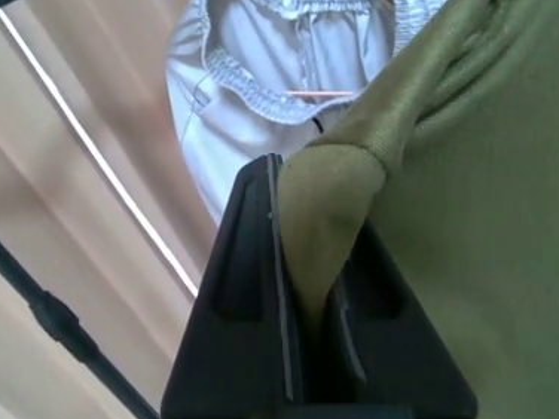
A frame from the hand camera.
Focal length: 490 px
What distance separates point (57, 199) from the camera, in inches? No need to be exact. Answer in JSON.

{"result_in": 26}

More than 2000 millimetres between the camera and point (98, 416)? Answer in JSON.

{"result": false}

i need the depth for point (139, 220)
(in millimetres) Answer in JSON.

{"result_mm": 745}

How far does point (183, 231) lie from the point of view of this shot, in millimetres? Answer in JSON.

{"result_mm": 785}

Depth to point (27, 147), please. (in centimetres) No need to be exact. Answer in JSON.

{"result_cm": 60}

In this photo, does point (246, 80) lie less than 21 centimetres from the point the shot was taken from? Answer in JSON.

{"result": false}

